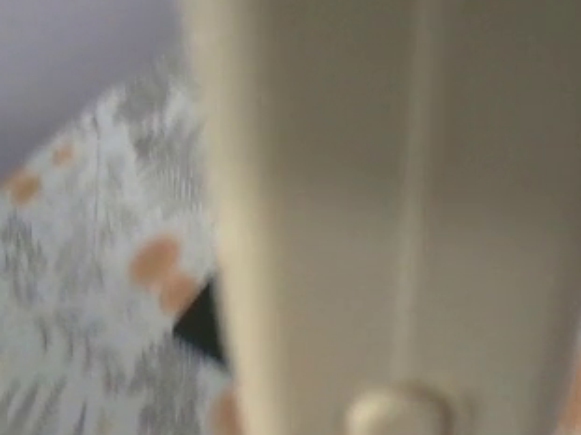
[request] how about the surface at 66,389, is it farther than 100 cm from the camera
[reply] No.
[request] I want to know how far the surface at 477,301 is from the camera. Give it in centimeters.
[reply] 5.2 cm.
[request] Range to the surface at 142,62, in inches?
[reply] 30.0 in.
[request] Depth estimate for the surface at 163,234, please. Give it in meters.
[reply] 0.561 m.
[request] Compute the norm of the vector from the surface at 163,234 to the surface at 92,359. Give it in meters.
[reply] 0.095 m.
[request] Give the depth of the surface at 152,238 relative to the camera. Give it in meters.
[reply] 0.565 m.
